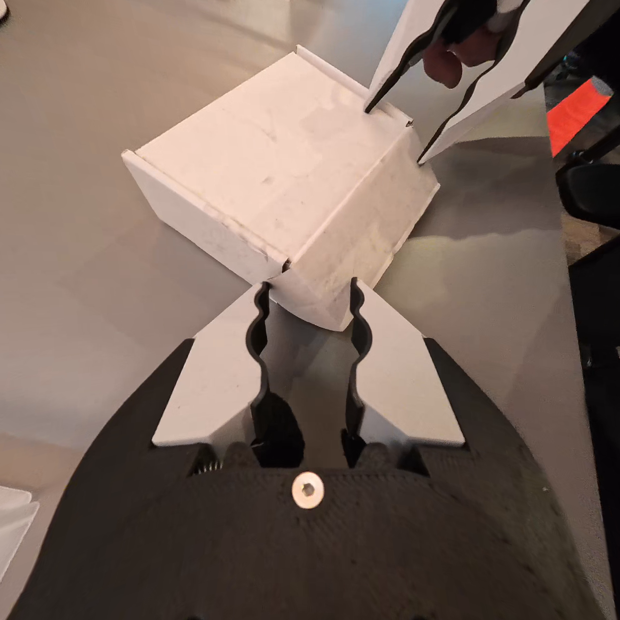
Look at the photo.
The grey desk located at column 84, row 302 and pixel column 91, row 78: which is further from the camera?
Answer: pixel column 91, row 78
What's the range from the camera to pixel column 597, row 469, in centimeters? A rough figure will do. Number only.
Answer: 18
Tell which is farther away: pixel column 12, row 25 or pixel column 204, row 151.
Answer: pixel column 12, row 25
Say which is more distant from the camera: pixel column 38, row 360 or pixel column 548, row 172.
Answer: pixel column 548, row 172
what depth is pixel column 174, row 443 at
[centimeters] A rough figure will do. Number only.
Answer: 6
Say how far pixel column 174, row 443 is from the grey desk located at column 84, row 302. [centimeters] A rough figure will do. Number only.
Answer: 15
